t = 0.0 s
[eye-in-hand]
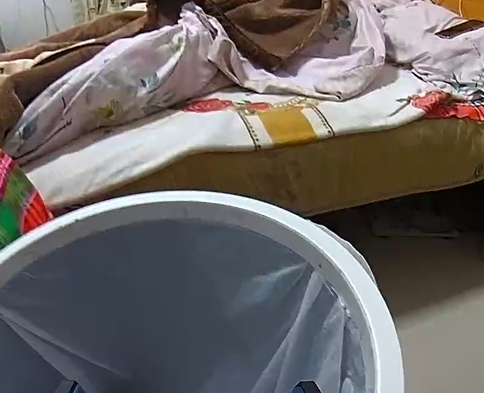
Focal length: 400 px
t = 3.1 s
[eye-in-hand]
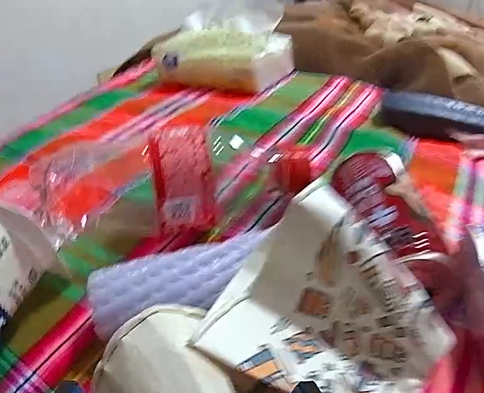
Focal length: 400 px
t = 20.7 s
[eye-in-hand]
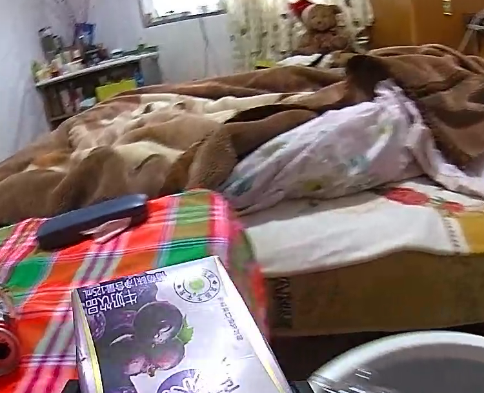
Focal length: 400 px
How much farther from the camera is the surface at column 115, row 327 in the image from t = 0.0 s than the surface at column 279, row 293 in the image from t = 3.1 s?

11.0 centimetres

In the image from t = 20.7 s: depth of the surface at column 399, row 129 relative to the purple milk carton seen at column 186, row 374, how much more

68.8 centimetres

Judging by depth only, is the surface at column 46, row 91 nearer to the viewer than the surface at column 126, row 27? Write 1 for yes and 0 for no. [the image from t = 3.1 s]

1

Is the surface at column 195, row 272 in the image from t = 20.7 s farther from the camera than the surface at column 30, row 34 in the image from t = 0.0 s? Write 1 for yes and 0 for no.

0

